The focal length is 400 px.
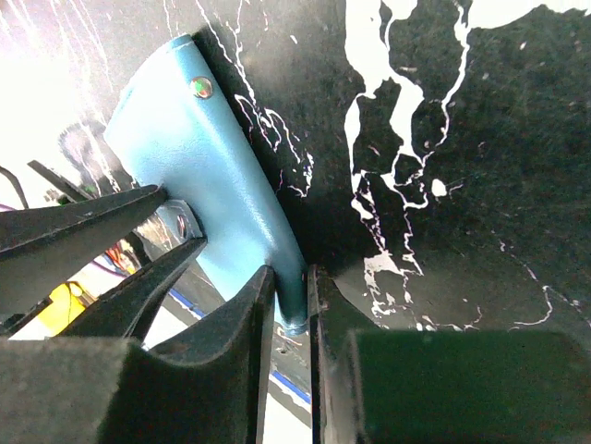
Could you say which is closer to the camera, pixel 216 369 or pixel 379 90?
pixel 216 369

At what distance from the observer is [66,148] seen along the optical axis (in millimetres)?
302

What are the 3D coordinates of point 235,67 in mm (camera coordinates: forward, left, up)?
(121, 18, 46)

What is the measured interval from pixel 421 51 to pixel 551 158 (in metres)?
0.033

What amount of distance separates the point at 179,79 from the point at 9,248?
69 mm

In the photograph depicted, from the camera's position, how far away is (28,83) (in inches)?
10.58

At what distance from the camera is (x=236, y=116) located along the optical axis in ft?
0.443

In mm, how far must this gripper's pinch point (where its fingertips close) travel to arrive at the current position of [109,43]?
118

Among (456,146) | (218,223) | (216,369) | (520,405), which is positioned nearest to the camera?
(520,405)

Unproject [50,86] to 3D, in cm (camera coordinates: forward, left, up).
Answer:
(24.2, 14.5, 8.0)

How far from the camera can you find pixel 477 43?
71 millimetres

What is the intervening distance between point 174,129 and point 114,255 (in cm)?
29.9

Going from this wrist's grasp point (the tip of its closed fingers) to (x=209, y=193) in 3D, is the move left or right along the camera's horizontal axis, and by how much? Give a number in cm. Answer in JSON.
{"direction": "left", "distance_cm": 2.9}

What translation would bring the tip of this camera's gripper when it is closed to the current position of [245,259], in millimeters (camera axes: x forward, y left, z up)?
(6, 18, 5)

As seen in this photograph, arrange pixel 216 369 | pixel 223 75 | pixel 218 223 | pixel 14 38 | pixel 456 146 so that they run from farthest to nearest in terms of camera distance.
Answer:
1. pixel 14 38
2. pixel 218 223
3. pixel 223 75
4. pixel 456 146
5. pixel 216 369

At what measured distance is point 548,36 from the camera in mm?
64

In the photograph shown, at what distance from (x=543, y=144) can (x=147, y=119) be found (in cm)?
12.7

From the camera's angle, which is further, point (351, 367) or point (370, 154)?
point (370, 154)

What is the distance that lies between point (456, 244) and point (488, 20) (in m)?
0.054

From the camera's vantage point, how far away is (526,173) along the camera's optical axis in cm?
7.9

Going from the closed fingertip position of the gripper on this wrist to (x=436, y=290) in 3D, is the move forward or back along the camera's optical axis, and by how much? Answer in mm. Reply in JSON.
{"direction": "back", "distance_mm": 31}

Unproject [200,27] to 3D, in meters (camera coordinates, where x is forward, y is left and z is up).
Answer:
(0.121, 0.028, 0.058)

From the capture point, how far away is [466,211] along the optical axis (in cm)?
9.5

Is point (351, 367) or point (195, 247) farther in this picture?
point (195, 247)

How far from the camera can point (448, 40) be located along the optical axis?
75mm

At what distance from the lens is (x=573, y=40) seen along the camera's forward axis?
0.202 feet

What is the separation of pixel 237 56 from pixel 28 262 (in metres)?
0.089
